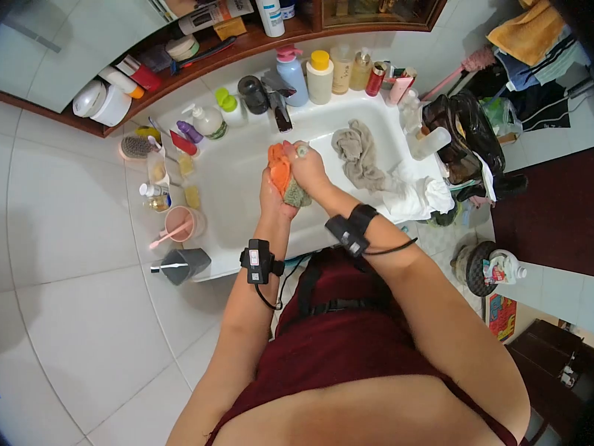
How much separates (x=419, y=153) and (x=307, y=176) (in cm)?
35.9

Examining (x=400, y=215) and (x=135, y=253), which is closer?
(x=135, y=253)

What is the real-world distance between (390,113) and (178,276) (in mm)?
757

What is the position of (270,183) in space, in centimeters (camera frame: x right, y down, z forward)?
(-5.0, -7.4, 42.4)

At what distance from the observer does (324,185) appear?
1.319 feet

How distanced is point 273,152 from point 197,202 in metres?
0.300

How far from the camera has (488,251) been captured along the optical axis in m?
0.933

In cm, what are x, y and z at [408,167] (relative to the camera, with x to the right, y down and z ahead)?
(32.1, -16.0, 59.1)

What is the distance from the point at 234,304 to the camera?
1.171 ft

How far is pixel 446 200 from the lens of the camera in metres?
0.569

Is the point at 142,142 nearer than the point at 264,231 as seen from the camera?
No

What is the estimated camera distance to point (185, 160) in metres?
0.604

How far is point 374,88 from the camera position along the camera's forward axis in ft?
1.834

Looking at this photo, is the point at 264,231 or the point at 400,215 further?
the point at 400,215

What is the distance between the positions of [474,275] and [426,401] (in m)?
1.215

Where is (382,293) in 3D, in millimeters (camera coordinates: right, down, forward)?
(152, 123, 373)

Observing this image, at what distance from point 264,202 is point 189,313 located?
0.418m

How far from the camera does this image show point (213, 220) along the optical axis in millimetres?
650

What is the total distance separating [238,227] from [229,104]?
352 millimetres

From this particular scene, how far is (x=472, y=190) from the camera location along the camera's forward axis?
935mm

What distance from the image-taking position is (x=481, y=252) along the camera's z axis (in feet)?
3.117
